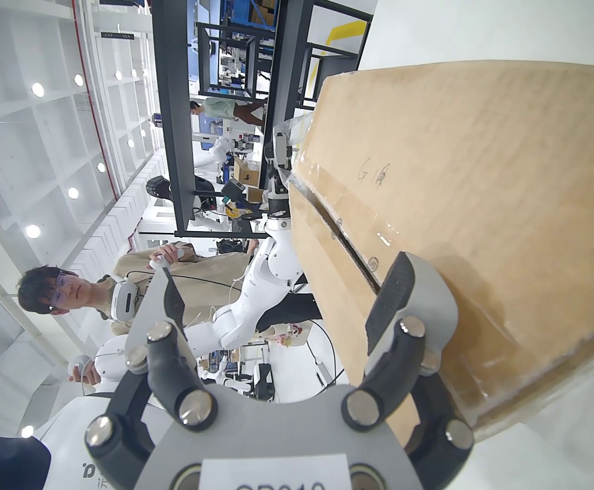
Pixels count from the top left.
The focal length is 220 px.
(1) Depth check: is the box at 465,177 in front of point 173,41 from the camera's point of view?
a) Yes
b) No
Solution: a
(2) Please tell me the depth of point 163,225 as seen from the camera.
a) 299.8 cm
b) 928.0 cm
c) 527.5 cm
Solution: c
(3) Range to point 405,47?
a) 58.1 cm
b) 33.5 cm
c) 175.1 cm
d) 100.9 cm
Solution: b
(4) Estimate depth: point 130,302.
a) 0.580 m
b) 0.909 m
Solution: b
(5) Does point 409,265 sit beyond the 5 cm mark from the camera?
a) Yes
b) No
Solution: a
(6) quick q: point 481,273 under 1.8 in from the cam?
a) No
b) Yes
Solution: a
